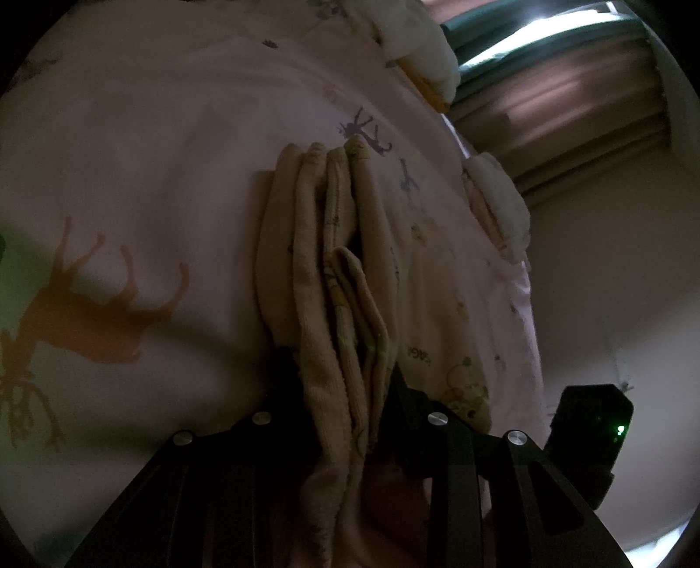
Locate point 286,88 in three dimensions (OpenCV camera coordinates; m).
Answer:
(-0.062, -0.201, 0.201)

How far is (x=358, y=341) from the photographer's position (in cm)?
10.4

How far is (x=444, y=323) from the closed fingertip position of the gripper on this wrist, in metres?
0.079

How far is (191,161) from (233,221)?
40 mm

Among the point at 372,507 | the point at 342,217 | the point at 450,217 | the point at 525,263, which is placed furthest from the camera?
the point at 525,263

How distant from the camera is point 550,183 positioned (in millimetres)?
1220

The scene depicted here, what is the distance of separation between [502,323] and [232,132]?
54.2cm

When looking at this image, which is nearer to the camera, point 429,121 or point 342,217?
point 342,217

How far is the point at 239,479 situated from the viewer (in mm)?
55

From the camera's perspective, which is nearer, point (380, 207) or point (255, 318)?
point (255, 318)

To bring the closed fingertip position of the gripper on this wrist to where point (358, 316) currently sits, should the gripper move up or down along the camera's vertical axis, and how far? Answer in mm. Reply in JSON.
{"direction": "up", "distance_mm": 27}

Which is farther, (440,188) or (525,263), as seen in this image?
(525,263)

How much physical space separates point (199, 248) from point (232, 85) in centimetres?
15.2

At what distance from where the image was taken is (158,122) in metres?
0.091

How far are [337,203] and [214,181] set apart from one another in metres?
0.062

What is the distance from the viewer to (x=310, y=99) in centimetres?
22.8

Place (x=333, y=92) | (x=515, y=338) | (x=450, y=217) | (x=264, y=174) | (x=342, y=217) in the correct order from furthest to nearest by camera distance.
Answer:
(x=515, y=338), (x=450, y=217), (x=333, y=92), (x=264, y=174), (x=342, y=217)

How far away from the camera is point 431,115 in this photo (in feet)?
1.697

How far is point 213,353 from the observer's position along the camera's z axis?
86 mm

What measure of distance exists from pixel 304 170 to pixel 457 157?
1.983ft

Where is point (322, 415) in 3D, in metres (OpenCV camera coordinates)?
(-0.009, 0.040, 0.084)

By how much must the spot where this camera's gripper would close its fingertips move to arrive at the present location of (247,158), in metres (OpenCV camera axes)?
(-0.058, -0.114, 0.002)

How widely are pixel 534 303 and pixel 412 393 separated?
4.936 ft

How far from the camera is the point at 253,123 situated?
0.484 ft

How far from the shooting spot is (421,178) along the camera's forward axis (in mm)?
407

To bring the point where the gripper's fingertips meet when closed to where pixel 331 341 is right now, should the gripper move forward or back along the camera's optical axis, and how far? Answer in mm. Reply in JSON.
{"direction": "back", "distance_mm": 31}

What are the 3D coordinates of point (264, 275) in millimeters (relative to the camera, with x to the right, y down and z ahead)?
(-37, -9, 113)
